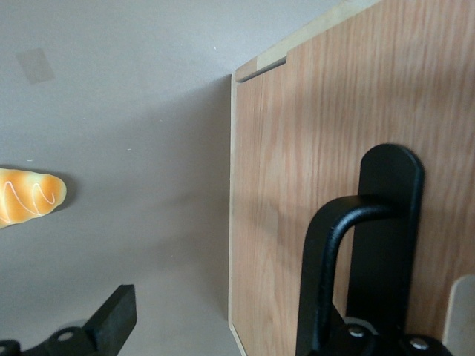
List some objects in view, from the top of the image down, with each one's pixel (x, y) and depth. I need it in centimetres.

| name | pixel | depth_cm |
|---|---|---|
| orange bread toy | [24, 195] | 27.4 |
| black door handle | [384, 213] | 11.0 |

